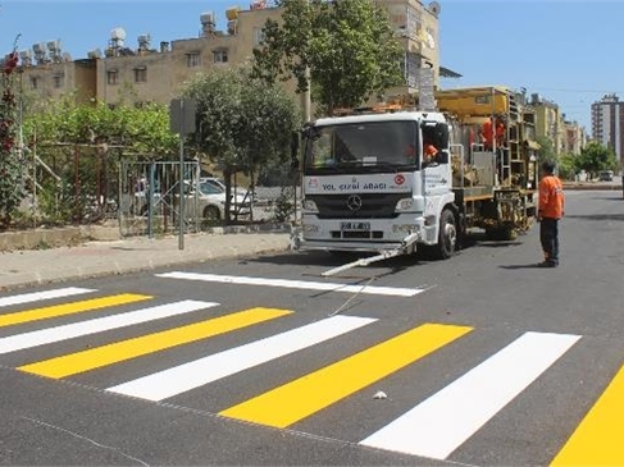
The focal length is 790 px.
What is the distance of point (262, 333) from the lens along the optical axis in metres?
8.19

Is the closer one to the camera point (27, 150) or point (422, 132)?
point (422, 132)

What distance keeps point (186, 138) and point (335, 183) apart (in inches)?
316

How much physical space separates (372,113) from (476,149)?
325 cm

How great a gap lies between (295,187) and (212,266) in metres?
8.17

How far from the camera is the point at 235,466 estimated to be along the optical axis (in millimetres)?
4485

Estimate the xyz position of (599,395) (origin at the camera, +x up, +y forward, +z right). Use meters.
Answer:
(-1.22, 5.84, 2.15)

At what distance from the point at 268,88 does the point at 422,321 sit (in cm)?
1381

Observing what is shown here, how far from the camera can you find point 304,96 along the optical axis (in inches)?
891

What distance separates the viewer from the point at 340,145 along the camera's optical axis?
46.9 feet

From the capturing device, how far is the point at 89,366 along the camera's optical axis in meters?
6.88

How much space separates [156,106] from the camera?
34261 mm

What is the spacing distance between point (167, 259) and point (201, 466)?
10578 mm

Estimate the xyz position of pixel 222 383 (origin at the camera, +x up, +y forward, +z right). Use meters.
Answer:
(-1.19, 6.26, -0.71)

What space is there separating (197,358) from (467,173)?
10024 mm

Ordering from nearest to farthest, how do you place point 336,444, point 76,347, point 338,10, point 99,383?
point 336,444
point 99,383
point 76,347
point 338,10

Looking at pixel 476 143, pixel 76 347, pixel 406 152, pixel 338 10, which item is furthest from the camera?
pixel 338 10

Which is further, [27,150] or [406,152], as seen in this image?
[27,150]

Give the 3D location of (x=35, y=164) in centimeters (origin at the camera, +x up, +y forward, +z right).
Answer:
(148, 1710, -593)

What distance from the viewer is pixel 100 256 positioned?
583 inches

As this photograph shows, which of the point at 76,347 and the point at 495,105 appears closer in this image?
the point at 76,347

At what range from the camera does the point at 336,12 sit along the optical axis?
72.7 ft

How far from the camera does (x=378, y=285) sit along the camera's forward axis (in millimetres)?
11553
